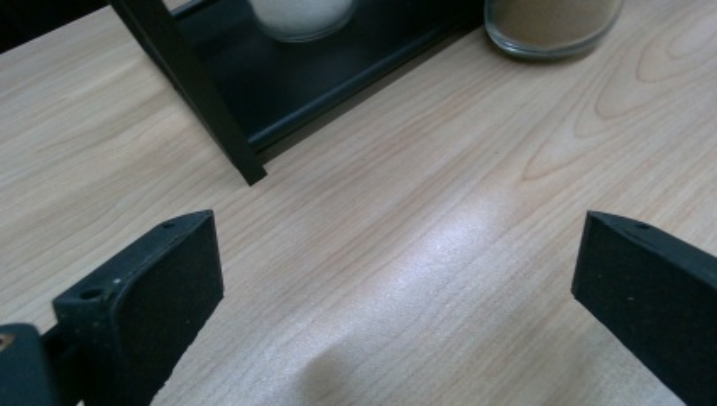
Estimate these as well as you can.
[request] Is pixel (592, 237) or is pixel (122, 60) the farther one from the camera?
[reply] pixel (122, 60)
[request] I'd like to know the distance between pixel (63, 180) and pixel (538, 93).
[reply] 253 millimetres
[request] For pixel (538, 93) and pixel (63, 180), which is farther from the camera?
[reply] pixel (63, 180)
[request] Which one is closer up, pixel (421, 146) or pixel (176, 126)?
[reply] pixel (421, 146)
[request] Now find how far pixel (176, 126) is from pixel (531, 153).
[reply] 190 millimetres
